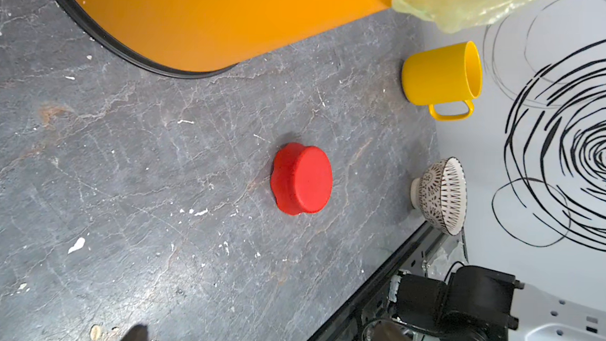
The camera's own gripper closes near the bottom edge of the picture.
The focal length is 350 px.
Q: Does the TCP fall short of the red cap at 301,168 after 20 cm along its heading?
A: Yes.
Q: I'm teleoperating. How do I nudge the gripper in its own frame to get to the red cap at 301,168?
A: Shift 4.0 cm to the right, 9.8 cm down and 23.6 cm forward.
